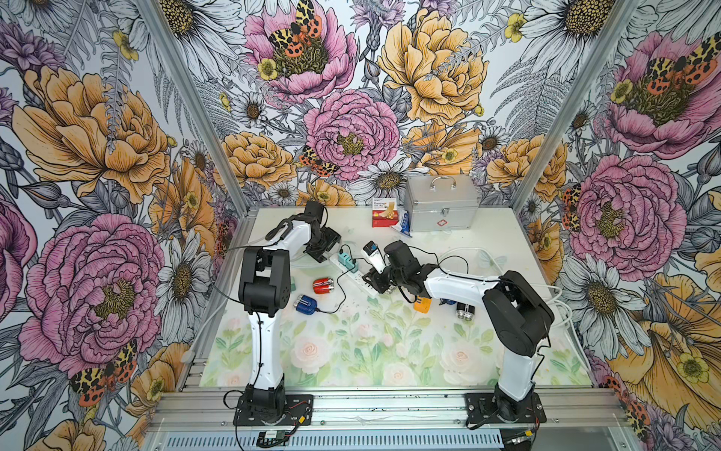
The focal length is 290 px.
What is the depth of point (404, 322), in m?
0.911
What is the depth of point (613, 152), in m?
0.780
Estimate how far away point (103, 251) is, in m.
0.606
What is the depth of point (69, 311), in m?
0.541
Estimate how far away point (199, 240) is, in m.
0.952
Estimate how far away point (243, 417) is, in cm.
73.9
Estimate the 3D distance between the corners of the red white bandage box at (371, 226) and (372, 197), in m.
0.140
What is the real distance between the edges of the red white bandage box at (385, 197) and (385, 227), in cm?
14.7
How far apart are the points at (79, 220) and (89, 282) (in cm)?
12.5
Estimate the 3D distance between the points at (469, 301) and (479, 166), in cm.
71.0
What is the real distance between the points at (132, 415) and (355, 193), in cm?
95.8
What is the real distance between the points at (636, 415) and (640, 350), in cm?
16.8
